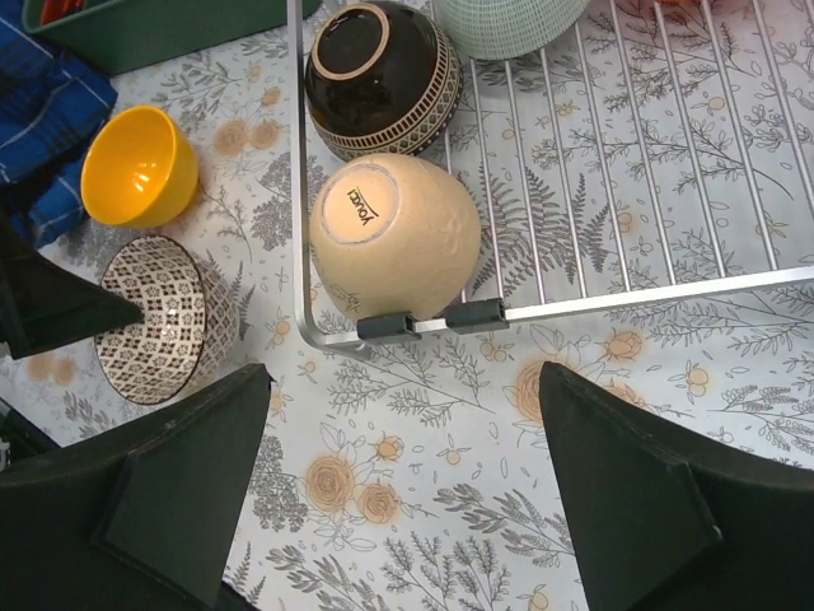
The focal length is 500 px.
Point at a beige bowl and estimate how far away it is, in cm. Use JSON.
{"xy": [394, 222], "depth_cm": 26.5}
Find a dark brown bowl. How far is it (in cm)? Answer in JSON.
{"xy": [383, 70], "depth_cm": 29.8}
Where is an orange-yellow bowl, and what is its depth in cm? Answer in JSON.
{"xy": [140, 172], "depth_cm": 47.1}
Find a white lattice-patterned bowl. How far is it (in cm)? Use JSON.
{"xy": [157, 357], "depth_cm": 37.5}
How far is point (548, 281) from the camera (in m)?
0.34
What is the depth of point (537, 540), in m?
0.31
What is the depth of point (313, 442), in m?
0.38
